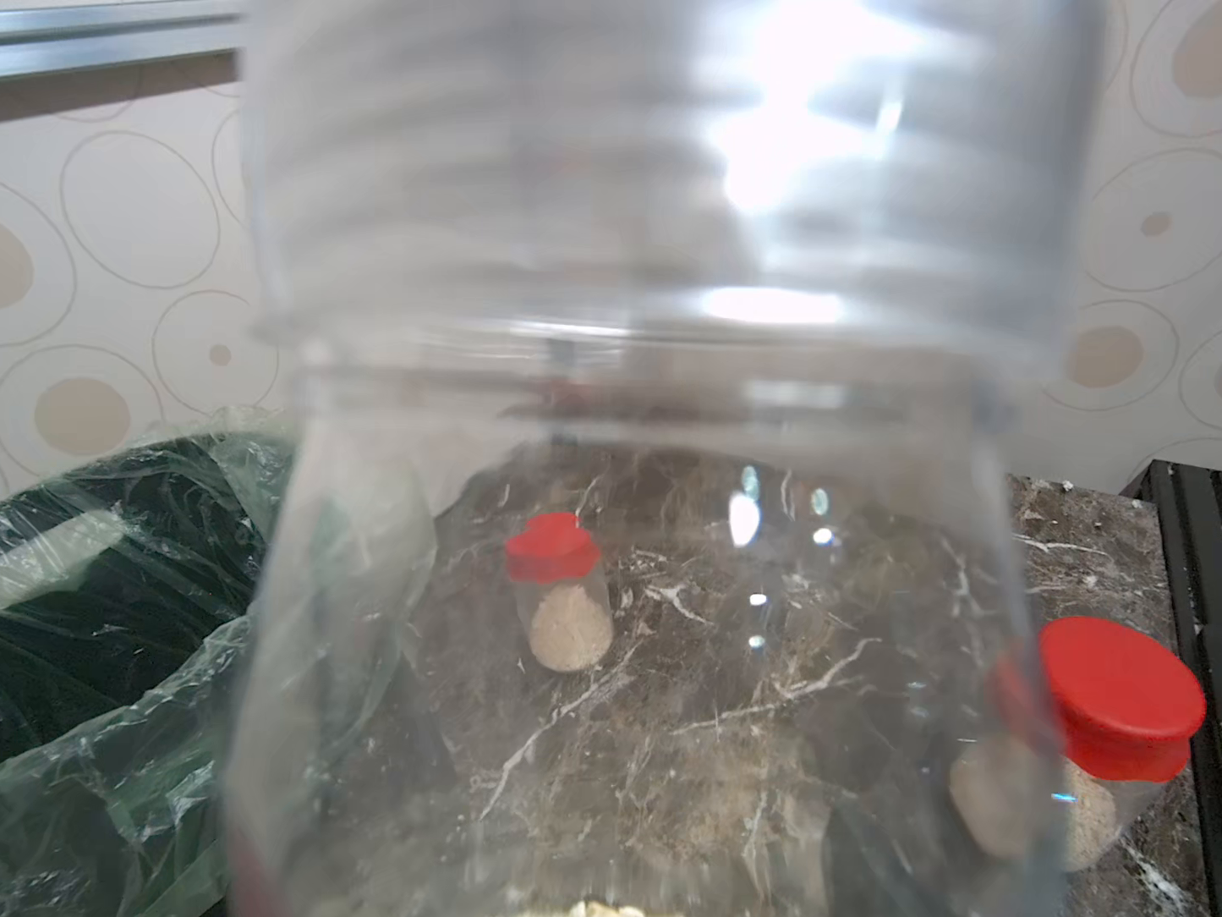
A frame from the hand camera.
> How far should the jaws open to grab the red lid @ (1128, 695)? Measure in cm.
About 6.4 centimetres
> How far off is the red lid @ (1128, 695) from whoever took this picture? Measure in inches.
About 10.1 inches
